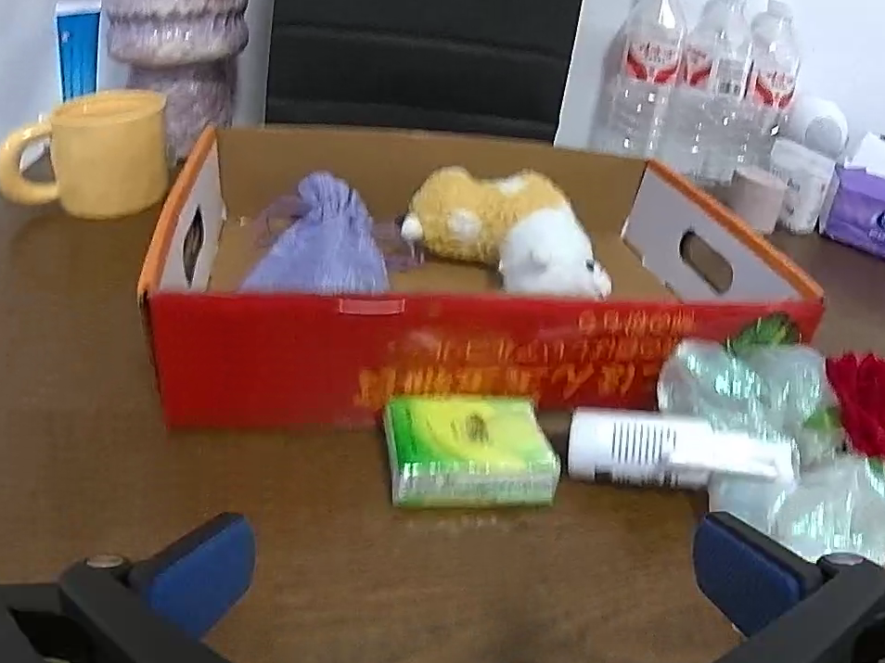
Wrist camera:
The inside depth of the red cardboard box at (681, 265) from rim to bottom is 7 centimeters.
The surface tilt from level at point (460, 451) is 2°.
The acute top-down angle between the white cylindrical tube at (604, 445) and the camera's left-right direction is 15°.
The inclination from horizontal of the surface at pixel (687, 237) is 85°.
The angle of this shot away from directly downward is 59°.
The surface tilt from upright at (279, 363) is 4°.
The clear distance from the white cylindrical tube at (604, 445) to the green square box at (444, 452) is 1 centimeter.
